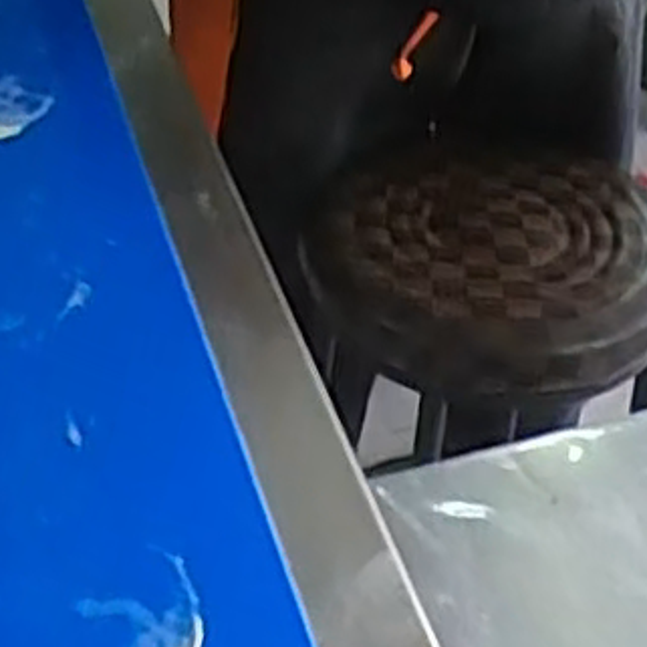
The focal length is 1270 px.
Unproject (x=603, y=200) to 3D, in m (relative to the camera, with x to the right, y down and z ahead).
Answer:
(0.247, -0.108, 1.101)

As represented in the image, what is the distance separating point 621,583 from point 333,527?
14.3 centimetres

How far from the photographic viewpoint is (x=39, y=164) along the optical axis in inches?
30.92

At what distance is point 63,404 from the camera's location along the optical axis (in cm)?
62.4

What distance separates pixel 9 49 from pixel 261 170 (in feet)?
0.851

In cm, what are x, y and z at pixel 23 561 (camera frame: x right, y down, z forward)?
(-12.5, 9.9, 55.4)

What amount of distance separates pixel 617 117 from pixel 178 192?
0.509 m

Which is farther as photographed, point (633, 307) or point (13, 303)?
point (633, 307)

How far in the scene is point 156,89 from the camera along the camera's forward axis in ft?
2.853

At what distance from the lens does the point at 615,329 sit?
0.969 metres

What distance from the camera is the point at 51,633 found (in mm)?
528

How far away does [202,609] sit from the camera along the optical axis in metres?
0.535

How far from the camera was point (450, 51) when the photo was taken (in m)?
0.985

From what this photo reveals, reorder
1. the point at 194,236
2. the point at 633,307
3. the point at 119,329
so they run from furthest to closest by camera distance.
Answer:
the point at 633,307 > the point at 194,236 > the point at 119,329

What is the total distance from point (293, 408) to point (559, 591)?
0.155 meters

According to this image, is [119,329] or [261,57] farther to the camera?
[261,57]

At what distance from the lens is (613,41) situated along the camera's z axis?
1.048 meters

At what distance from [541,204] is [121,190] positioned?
44.0cm

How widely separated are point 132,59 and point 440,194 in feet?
1.022

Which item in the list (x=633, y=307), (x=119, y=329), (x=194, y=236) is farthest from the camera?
(x=633, y=307)

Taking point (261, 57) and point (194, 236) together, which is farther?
point (261, 57)

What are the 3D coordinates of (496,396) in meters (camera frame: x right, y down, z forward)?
(0.132, 0.055, 0.963)

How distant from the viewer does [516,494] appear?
0.642 meters
